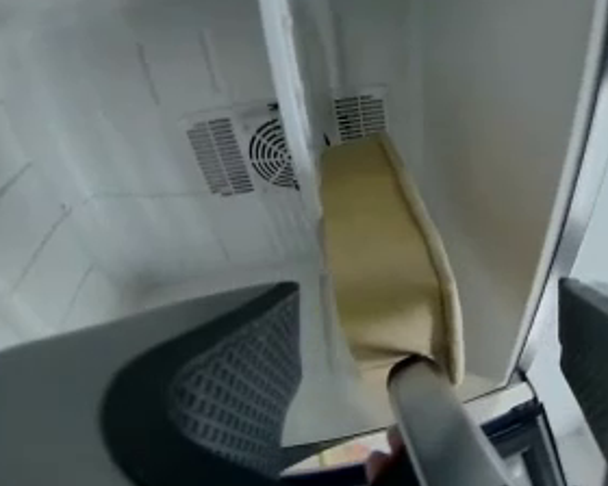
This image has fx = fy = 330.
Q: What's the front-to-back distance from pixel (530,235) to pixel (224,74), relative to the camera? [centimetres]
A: 12.2cm.
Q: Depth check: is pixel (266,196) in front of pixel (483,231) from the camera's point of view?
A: No.
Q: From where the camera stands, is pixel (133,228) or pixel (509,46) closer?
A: Pixel (509,46).
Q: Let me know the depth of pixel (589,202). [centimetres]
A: 12.4cm.
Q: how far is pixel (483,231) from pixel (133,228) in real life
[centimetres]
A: 39.5cm.
